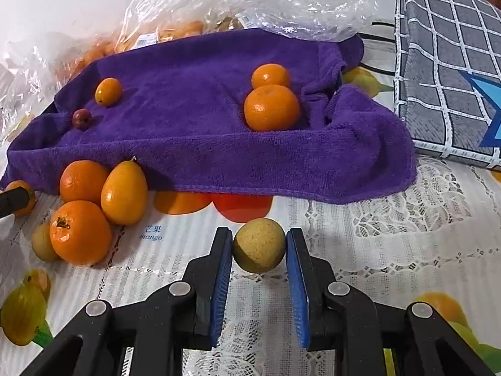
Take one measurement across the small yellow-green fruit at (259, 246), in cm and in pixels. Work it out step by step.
Real size: about 2.4 cm
Edge pixels: (259, 218), (259, 274)
Size in the image = 274 - 218 = 56 px
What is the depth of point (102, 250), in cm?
14.2
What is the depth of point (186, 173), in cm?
17.3
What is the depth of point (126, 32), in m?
0.404
